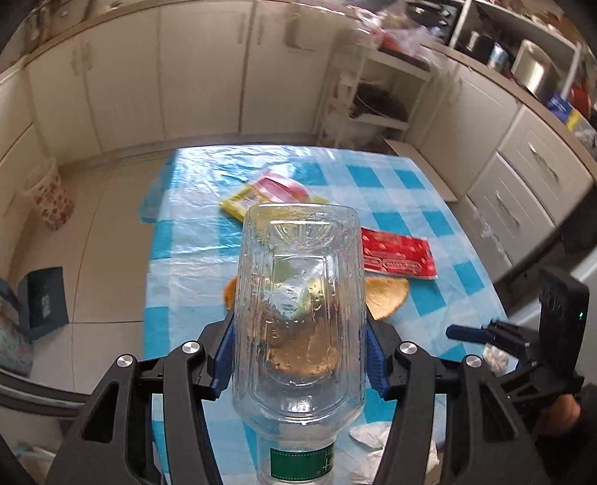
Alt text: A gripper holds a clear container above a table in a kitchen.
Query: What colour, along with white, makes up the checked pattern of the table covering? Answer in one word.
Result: Blue
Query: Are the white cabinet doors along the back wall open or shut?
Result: The cabinet doors along the back wall are shut.
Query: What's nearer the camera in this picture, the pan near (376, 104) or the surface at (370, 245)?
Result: The surface at (370, 245).
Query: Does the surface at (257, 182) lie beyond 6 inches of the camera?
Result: Yes.
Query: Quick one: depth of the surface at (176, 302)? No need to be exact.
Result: About 8 inches.
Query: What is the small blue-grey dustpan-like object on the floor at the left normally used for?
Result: Collecting swept-up dirt
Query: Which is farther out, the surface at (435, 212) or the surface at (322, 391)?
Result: The surface at (435, 212).
